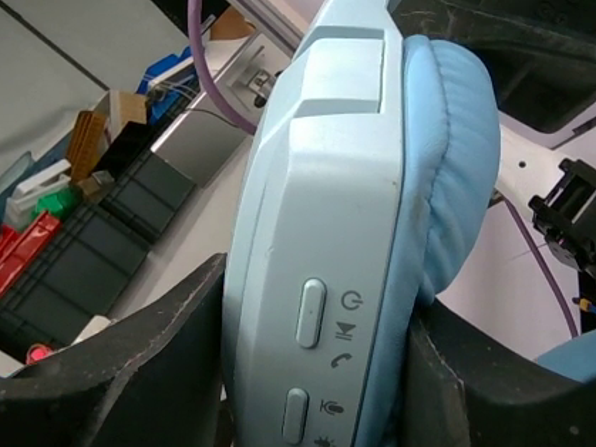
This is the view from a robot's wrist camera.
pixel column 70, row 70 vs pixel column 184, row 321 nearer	pixel column 184, row 321
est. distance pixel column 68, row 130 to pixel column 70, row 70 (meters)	0.34
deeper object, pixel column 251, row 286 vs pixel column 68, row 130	pixel column 68, row 130
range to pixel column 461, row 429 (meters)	0.07
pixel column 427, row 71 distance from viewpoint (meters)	0.11
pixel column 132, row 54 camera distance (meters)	2.95
